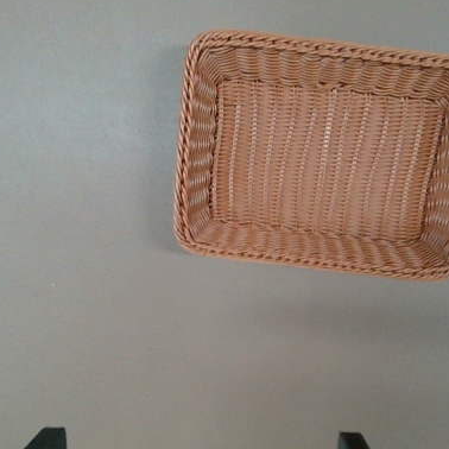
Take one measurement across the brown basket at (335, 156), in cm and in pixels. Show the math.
True span ~ 24.6 cm
Opposite edges: (320, 268), (346, 44)
Span in the image = sqrt((346 - 320)**2 + (268 - 44)**2) = 226 px
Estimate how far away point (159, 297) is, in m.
0.63
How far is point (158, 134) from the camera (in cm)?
57.5
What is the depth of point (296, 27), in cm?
54.1
